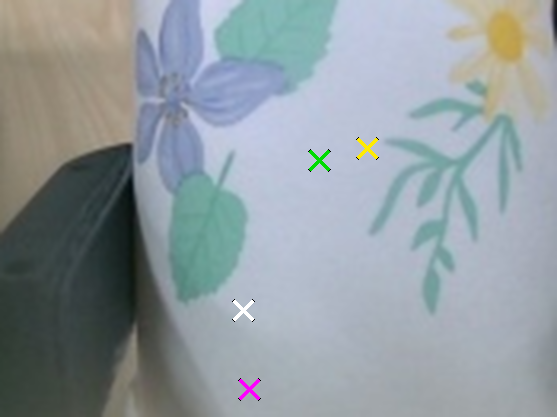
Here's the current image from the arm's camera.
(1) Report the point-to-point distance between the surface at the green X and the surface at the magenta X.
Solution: Looks like 2.1 cm.
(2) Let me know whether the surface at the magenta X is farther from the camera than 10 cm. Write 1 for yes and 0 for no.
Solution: 0
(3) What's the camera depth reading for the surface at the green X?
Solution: Looks like 6.1 cm.
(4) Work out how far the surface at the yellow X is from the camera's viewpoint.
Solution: Maybe 6.0 cm.
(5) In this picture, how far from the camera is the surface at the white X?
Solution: 6.3 cm, roughly.
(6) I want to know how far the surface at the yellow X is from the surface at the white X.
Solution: About 1.8 cm, straight-line.
